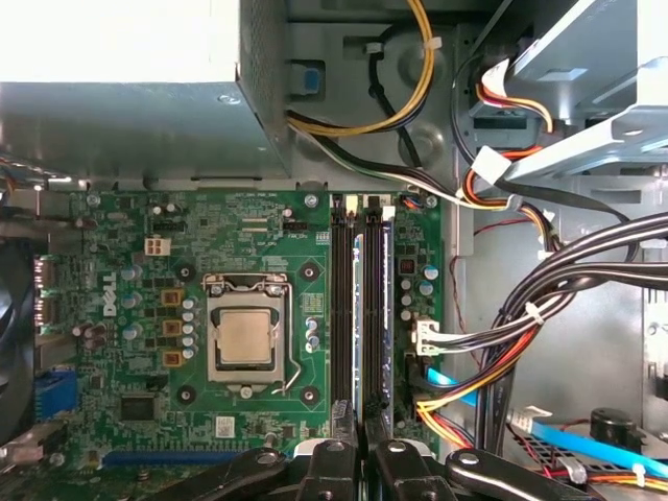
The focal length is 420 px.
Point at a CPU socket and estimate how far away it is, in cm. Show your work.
Pixel: (248, 307)
Opposite edges: (247, 275), (247, 385)
Span in the image = 385 - 275 = 110 px
Actual span: about 6.6 cm
Distance from the camera = focal length * actual span / span in the image = 420 * 6.6 / 110 = 25.2 cm
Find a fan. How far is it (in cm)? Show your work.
Pixel: (17, 273)
Opposite edges: (17, 240), (17, 434)
Span in the image = 434 - 240 = 194 px
Actual span: about 8.9 cm
Distance from the camera = focal length * actual span / span in the image = 420 * 8.9 / 194 = 19.3 cm
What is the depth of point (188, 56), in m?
0.109
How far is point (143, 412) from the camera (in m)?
0.250
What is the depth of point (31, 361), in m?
0.200
